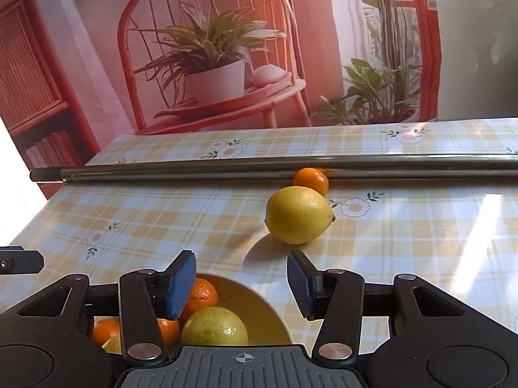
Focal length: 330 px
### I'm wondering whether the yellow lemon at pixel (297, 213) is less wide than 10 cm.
Yep

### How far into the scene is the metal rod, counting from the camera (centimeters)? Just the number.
32.1

